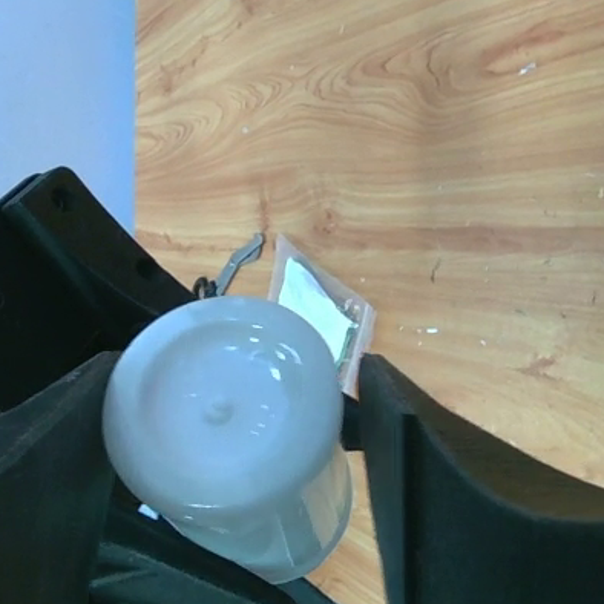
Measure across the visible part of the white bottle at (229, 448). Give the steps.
Physical size: about 4.4 cm
Opposite edges: (170, 521), (321, 338)
Apparent size = sqrt((321 - 170)^2 + (521 - 338)^2) = 237 px
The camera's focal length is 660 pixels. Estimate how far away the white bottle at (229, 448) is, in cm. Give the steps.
Depth = focal length * physical size / apparent size = 660 * 4.4 / 237 = 12.3 cm
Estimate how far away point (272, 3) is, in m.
0.534
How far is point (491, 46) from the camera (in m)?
0.347
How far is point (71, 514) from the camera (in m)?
0.107
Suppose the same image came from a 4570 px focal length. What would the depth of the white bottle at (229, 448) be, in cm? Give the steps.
Depth = focal length * physical size / apparent size = 4570 * 4.4 / 237 = 84.8 cm
